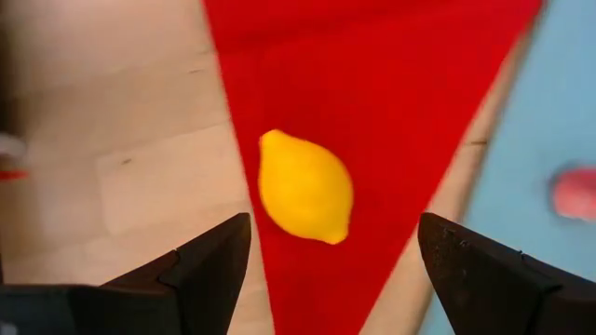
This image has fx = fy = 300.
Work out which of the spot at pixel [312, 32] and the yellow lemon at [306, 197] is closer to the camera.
the yellow lemon at [306, 197]

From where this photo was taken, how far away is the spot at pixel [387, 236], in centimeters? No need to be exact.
16 cm

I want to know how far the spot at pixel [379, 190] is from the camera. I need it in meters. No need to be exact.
0.16 m

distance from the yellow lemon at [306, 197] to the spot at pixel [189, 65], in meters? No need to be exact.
0.10 m

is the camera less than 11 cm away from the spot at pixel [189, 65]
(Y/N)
N

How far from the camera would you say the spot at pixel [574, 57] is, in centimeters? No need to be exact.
18 cm

